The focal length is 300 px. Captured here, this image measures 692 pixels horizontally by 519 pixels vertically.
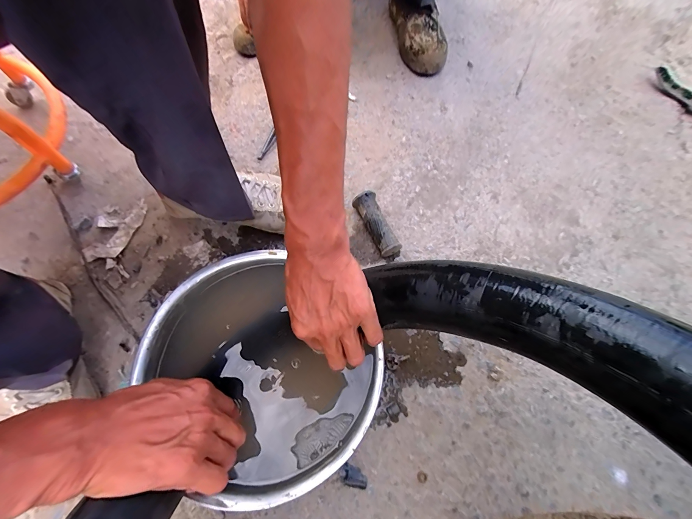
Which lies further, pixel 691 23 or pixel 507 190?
pixel 691 23

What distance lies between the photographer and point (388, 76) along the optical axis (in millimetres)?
673

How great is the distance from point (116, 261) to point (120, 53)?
1.226 ft

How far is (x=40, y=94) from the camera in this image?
0.567 meters

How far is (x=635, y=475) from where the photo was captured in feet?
1.248

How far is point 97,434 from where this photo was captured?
0.221 m

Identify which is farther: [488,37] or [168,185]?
[488,37]

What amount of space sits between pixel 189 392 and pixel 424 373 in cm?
30.7

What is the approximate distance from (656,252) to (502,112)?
390 millimetres

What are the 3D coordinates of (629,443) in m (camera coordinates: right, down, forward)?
(0.403, 0.262, 0.420)

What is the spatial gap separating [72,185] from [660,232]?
105.6 centimetres

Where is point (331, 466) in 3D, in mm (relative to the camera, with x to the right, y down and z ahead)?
(-16, 222, 317)

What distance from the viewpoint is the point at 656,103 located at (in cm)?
65.9

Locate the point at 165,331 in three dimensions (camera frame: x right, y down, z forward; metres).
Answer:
(-0.221, 0.088, 0.363)

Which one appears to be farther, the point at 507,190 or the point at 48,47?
the point at 507,190

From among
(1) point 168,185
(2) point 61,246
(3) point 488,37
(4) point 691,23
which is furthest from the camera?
(4) point 691,23

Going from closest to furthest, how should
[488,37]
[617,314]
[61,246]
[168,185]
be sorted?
[617,314] → [168,185] → [61,246] → [488,37]

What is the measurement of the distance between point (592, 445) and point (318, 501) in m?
0.371

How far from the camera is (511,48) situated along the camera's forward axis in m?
0.700

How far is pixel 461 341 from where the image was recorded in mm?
456

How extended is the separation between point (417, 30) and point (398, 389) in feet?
2.337

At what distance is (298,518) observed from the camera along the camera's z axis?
36.6cm

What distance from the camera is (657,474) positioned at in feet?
1.293
